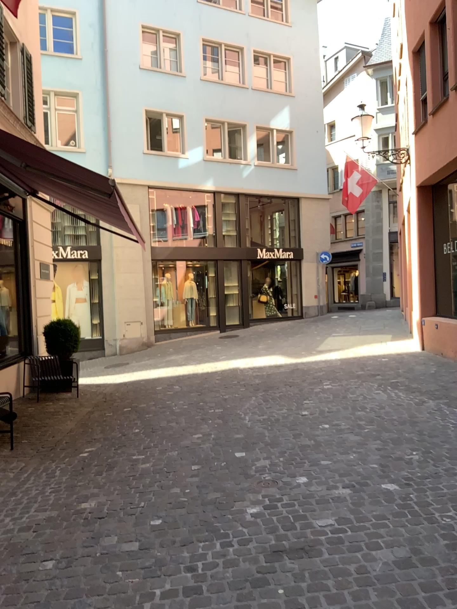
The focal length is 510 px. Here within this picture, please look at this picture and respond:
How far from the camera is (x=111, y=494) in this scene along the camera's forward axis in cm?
366

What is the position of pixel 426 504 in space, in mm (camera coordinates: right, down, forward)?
(1175, 1205, 3043)

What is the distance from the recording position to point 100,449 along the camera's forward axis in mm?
4852

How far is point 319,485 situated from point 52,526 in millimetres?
1750

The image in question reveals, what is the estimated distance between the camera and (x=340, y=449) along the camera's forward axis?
416 cm

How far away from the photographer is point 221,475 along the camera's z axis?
383 centimetres

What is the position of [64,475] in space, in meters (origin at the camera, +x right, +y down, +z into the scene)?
(-1.36, 1.42, 4.19)

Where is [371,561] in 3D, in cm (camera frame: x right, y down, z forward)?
(68, 124, 245)

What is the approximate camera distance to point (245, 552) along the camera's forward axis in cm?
264

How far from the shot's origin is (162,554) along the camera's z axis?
2.70m

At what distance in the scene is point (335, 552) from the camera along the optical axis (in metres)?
2.56

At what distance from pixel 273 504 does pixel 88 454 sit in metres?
2.21

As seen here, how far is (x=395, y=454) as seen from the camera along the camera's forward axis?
12.9ft

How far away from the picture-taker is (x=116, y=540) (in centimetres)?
292
